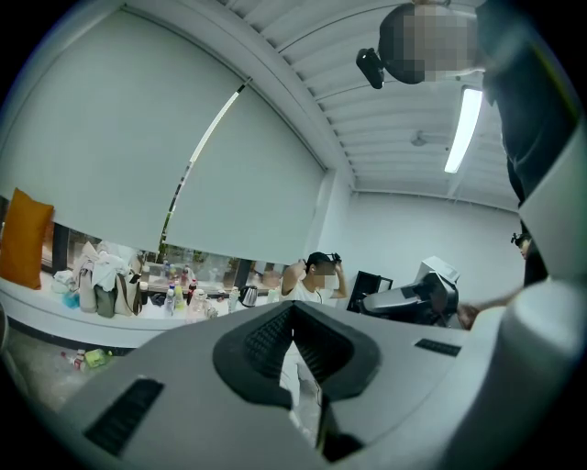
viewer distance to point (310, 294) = 1.04 meters.
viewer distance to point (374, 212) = 2.62 meters.
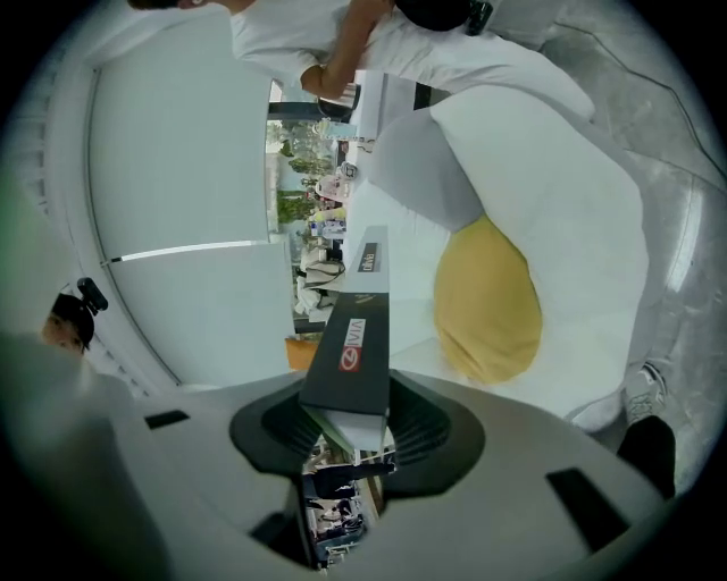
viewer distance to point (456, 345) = 0.44 meters.
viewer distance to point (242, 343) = 1.38 meters.
